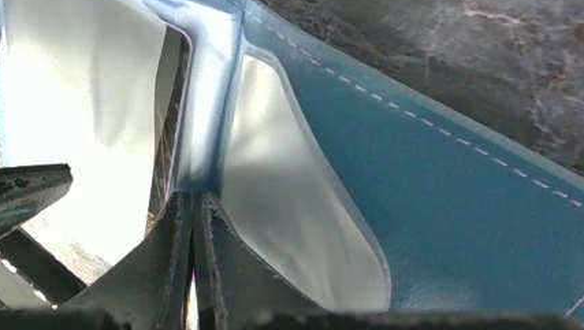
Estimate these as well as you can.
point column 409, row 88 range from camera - 4.2 inches.
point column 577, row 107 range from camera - 3.8 inches.
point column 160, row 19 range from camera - 4.8 inches.
